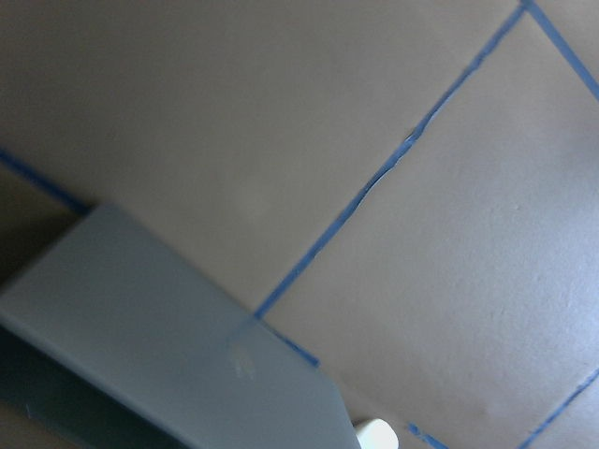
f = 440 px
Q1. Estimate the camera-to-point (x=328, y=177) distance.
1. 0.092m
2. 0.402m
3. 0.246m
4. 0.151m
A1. 2

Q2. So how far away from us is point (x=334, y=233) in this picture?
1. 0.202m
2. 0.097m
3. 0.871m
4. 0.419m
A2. 4

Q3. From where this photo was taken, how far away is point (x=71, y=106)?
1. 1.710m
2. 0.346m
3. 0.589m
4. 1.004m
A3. 2

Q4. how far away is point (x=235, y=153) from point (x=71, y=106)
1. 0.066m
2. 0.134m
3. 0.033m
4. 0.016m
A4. 2

